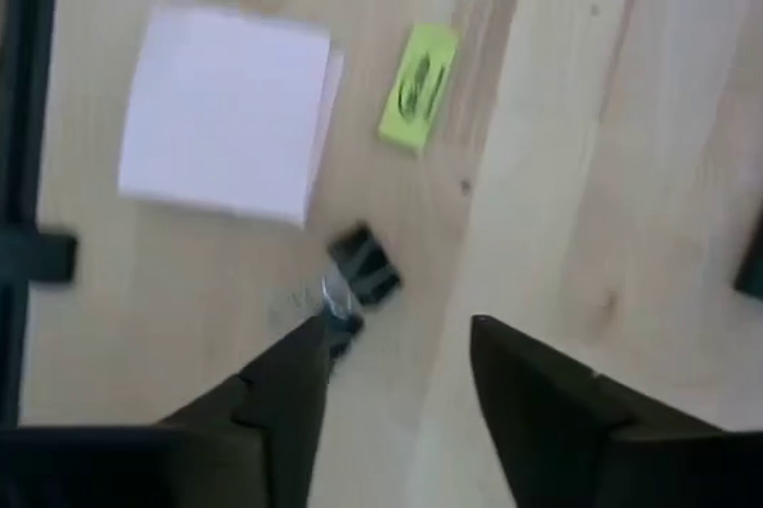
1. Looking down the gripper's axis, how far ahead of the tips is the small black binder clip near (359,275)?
0.081 m
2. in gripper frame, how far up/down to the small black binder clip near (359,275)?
down: 0.020 m
